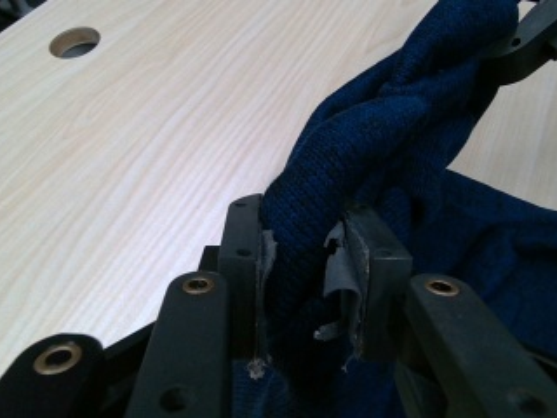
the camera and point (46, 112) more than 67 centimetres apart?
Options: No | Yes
No

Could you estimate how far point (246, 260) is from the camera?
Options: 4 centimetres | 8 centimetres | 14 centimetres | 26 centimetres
8 centimetres

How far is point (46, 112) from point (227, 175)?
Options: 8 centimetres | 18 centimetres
18 centimetres

